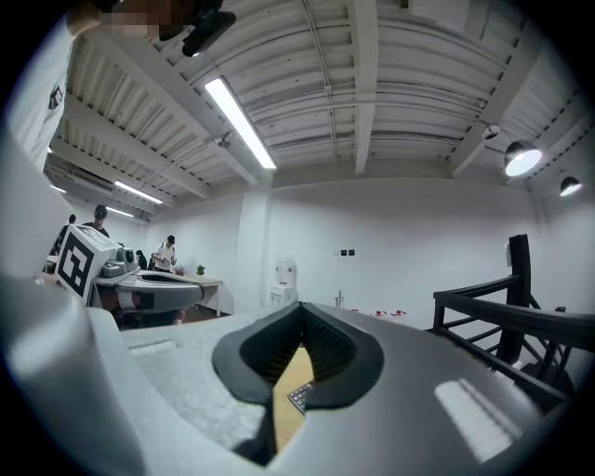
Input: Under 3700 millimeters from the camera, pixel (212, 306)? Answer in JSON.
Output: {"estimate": true}
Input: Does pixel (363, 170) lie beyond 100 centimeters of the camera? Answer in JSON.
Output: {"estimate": true}
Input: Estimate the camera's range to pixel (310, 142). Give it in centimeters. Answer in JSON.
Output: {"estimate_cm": 179.2}
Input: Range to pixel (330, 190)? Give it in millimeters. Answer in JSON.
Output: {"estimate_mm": 2191}
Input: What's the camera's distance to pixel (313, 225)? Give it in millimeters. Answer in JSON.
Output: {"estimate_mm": 2156}
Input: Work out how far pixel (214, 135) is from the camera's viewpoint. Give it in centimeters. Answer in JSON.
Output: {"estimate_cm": 130.9}
